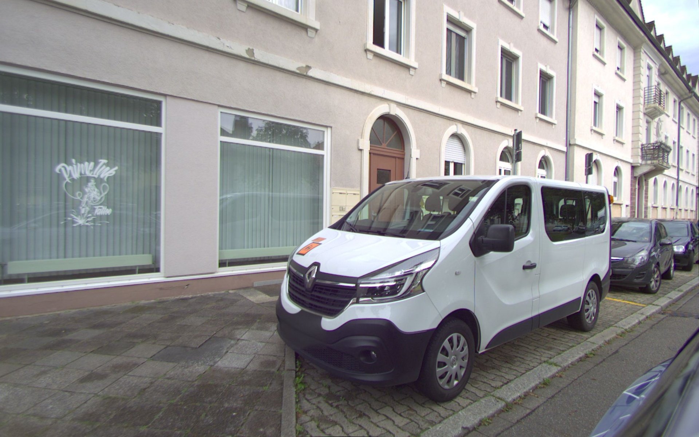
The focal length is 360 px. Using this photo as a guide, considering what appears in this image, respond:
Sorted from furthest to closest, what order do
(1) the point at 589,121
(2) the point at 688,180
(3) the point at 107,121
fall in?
1. (2) the point at 688,180
2. (1) the point at 589,121
3. (3) the point at 107,121

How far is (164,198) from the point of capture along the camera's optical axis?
17.7 ft

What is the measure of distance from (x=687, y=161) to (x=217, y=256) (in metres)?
36.7

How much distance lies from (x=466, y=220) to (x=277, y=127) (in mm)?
4804

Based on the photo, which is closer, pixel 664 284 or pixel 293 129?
pixel 293 129

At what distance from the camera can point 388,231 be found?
10.9ft

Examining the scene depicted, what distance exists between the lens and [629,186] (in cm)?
1880

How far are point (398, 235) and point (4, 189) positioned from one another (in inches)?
198

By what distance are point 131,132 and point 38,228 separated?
1.74 meters

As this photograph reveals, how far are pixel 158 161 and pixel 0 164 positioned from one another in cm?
180

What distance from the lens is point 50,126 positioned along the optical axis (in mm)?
4869

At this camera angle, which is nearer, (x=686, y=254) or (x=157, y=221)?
(x=157, y=221)

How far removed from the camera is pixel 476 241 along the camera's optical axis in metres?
3.06

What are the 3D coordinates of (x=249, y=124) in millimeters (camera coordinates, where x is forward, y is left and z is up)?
(6604, 1732, 1580)

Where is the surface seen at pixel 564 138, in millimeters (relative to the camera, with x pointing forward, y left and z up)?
(14320, -8724, 2884)

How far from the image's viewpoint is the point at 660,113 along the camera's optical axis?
66.5ft

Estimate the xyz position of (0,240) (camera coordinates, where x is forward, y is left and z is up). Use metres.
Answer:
(4.57, 4.36, -0.32)

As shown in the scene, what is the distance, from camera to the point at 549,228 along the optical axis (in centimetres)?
390

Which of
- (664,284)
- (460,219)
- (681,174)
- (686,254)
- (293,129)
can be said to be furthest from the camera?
(681,174)

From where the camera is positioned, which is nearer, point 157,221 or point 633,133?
point 157,221

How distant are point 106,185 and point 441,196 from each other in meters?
4.65

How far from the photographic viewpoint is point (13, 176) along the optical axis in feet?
15.3

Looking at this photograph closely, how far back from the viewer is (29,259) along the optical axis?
15.1 ft
